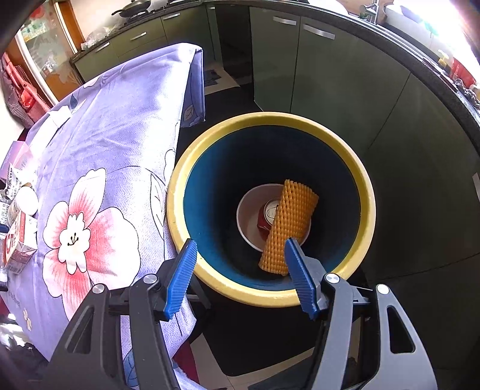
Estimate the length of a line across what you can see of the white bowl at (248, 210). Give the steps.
Actual span ~ 11.0 cm
Edges: (246, 241), (264, 184)
Apparent span = sqrt((264 - 246)**2 + (241 - 184)**2) = 60 px
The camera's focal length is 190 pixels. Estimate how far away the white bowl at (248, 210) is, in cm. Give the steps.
Distance = focal length * actual span / apparent span = 190 * 11.0 / 60 = 34.8 cm
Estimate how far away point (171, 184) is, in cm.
19.3
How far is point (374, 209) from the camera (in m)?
0.16
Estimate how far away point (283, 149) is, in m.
0.26
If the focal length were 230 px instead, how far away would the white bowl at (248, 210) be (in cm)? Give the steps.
Distance = focal length * actual span / apparent span = 230 * 11.0 / 60 = 42.2 cm
